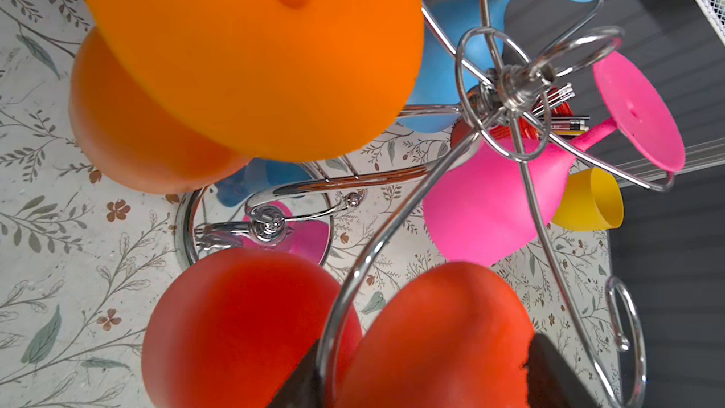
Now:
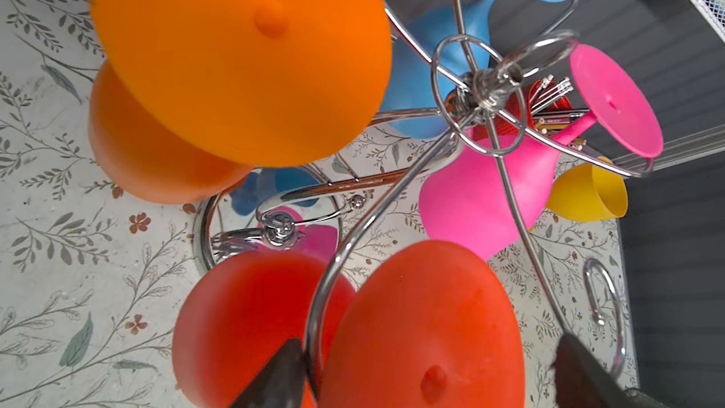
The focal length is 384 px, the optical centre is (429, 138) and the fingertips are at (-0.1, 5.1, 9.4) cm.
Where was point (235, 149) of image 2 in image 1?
[240, 136]
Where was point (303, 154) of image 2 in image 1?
[319, 148]
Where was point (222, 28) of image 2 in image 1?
out of view
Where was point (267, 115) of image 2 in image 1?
[282, 98]
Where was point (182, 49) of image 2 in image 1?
[183, 9]
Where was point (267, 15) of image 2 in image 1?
out of view
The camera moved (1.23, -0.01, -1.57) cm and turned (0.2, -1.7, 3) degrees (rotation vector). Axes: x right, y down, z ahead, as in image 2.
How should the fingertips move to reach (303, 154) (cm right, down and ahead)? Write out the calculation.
Match in image 1: (319, 148)
Lens distortion: small
With the camera's turn undone = (319, 148) rotated by (-0.2, 1.7, -3) degrees = (332, 155)
Shift in x = 332 - 303 = 29 px
Pixels from centre = 332 - 429 = -97 px
Depth = (focal length * move right - pixels from centre * move ahead) / shift = (384 * 1.23 - (-97) * (-1.57)) / 29 = (472.32 - 152.29) / 29 = 320.03 / 29 = 11.0 cm
Right of the camera = (x - centre x) * depth / focal length = (303 - 429) * 11.0 / 384 = -3.6 cm
Down from the camera = (y - centre y) * depth / focal length = (154 - 138) * 11.0 / 384 = 0.5 cm
Offset = (right, down, depth) - fingertips = (-3.6, 0.5, 11.0) - (-0.1, 5.1, 9.4) = (-3.5, -4.6, 1.6) cm
If I closed now, would that point be between the fingertips? no
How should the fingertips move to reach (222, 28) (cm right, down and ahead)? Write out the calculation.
Match in image 1: out of view, so can't triangulate
Depth by eye: about 9.5 cm
Right of the camera: about -5.1 cm
Down from the camera: about -2.5 cm
Offset = (right, down, depth) - fingertips = (-5.1, -2.5, 9.5) - (-0.1, 5.1, 9.4) = (-5.0, -7.6, 0.1) cm
If I closed now, would that point be between the fingertips? no
